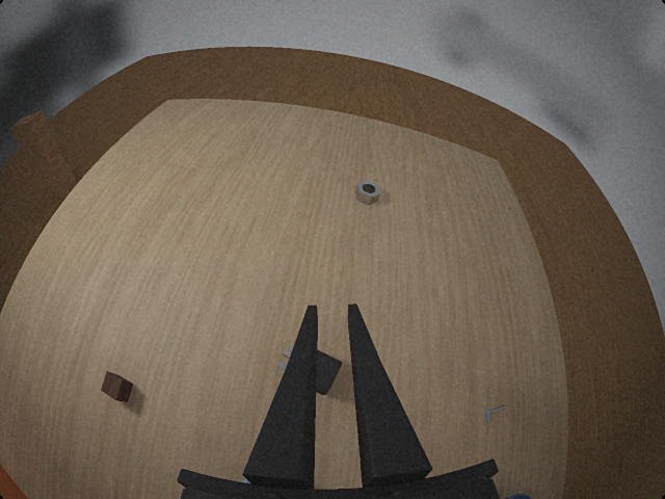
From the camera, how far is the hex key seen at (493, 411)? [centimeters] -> 25.4 centimeters
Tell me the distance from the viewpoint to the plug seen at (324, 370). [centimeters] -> 24.2 centimeters
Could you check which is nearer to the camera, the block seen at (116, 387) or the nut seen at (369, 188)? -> The block
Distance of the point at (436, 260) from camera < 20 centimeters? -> No
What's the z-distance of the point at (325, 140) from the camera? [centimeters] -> 54.3 centimeters
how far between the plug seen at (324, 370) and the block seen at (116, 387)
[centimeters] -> 24.8 centimeters
